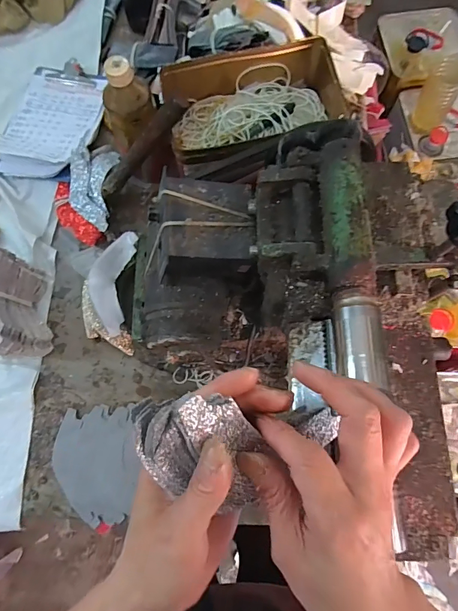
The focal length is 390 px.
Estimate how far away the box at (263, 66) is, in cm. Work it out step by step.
Edge pixels: (171, 146), (352, 107)
True span ≈ 25.3 cm
Apparent span = √((352 - 171)² + (146 - 107)²) = 185 px
Distance from the camera = focal length · true span / apparent span = 390 · 25.3 / 185 = 53.3 cm
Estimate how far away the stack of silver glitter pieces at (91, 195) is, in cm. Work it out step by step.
Edge pixels: (106, 145), (92, 224)
True span ≈ 12.0 cm
Apparent span = √((106 - 92)² + (224 - 145)²) = 80 px
Distance from the camera = focal length · true span / apparent span = 390 · 12.0 / 80 = 58.5 cm
